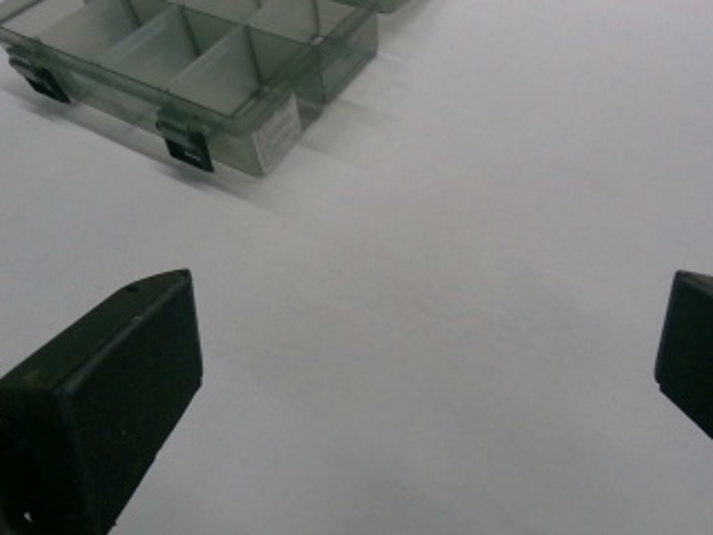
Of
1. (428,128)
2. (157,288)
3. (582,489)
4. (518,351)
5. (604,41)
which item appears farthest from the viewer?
(604,41)

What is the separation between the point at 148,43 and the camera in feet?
0.891

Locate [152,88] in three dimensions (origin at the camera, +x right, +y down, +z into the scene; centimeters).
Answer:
(-9.8, -8.6, 23.6)

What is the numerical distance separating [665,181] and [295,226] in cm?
18.6

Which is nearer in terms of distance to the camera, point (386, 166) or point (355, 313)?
point (355, 313)

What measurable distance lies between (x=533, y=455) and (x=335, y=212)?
13.9 cm

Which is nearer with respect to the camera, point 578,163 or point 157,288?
point 157,288

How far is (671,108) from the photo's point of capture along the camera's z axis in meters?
0.262

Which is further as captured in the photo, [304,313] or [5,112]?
[5,112]

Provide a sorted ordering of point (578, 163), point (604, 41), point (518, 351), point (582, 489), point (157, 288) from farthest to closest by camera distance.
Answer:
point (604, 41) → point (578, 163) → point (518, 351) → point (582, 489) → point (157, 288)

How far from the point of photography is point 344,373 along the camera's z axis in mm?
195

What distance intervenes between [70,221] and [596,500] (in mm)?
266

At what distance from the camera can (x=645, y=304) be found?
0.200m

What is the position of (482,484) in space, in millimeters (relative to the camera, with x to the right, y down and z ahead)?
(45, 77, 168)

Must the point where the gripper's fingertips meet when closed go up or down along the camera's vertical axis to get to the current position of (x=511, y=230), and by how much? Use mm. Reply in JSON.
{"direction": "up", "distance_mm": 26}

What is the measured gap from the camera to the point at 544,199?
0.768 ft

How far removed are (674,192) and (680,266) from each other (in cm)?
4.4

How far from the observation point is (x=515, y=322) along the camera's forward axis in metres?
0.200

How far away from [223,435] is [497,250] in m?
0.140

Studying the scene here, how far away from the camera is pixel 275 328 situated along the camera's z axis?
20.8cm

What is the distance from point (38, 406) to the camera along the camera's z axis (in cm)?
5.9

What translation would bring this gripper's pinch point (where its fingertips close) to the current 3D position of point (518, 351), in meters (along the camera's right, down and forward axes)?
(0.051, 0.026, 0.082)

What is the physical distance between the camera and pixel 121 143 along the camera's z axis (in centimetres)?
28.0

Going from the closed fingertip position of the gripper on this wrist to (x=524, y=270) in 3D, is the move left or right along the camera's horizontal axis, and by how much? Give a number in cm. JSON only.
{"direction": "right", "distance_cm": 6.1}

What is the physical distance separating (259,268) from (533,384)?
12.9cm

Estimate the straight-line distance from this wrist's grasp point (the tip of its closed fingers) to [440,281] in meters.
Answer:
0.105

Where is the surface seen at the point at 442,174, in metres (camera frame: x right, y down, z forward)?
(0.044, -0.048, 0.248)
